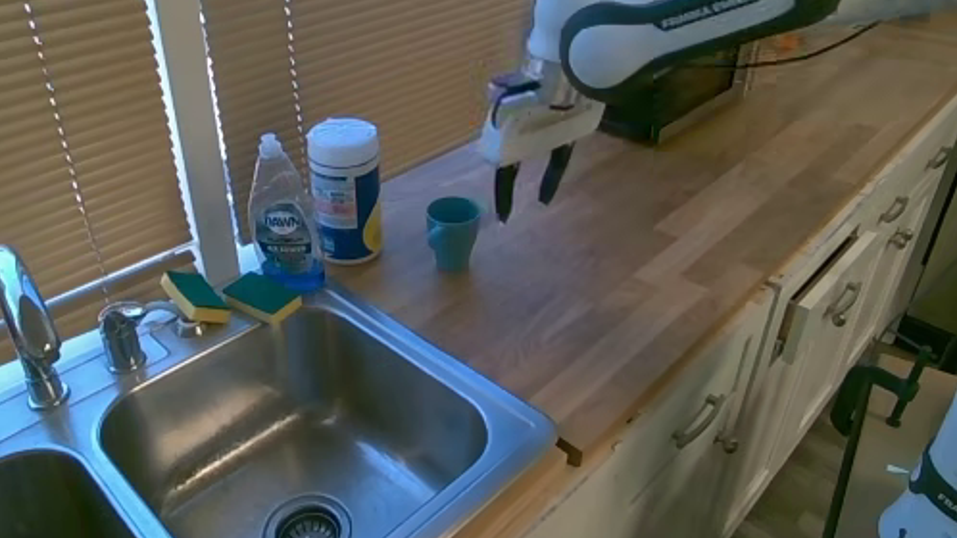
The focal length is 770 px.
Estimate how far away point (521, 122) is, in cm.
91.1
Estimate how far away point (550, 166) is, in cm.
103.5
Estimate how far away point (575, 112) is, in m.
0.98
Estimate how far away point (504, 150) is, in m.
0.91
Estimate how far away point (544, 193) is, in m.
1.06
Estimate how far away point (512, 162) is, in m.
0.95
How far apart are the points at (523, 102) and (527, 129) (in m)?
0.04
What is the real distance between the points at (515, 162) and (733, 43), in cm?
31.3
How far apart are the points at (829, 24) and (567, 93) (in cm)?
28.7
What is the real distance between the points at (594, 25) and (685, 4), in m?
0.09
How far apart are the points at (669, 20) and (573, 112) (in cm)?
26.4
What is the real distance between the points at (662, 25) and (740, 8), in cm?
6.9
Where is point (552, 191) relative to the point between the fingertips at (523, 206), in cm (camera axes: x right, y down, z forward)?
4.0, -2.1, 0.9
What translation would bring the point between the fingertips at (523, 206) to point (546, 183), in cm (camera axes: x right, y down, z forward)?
3.3, -3.1, 1.1
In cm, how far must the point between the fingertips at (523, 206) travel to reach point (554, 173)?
6.0
